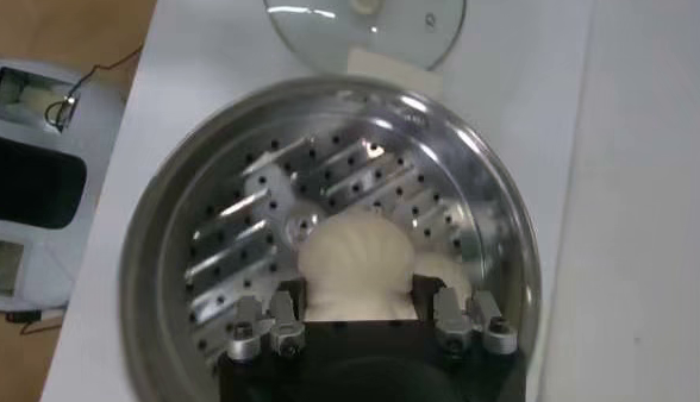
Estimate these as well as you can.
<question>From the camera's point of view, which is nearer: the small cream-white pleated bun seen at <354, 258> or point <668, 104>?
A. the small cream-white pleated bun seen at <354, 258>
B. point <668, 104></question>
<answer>A</answer>
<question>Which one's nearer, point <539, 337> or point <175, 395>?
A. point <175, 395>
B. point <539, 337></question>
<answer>A</answer>
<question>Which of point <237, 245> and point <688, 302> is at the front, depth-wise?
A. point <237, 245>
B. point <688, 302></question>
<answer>A</answer>
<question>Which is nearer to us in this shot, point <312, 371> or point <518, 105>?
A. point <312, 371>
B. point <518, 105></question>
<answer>A</answer>
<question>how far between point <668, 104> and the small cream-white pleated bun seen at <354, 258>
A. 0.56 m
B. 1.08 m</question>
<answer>A</answer>
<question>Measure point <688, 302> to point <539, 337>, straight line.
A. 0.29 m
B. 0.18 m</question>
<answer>B</answer>
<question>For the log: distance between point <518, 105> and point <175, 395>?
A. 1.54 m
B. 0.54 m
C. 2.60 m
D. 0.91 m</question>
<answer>B</answer>
